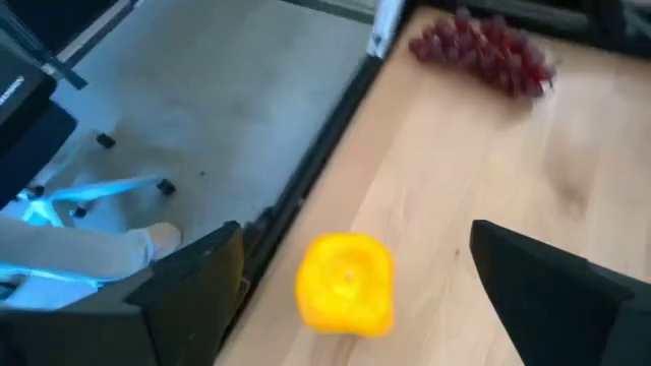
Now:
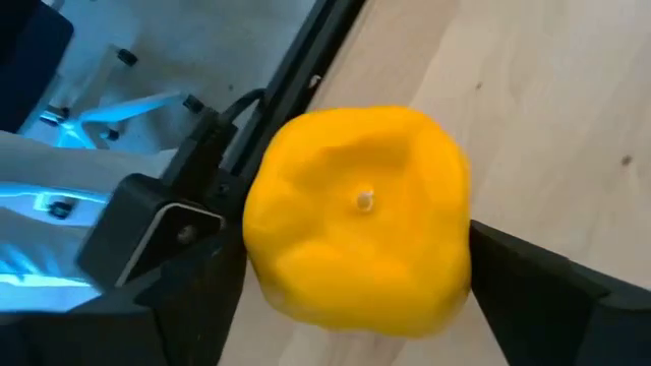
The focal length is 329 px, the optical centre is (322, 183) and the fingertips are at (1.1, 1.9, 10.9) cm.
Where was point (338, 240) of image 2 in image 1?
[337, 292]
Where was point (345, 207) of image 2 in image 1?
[340, 278]
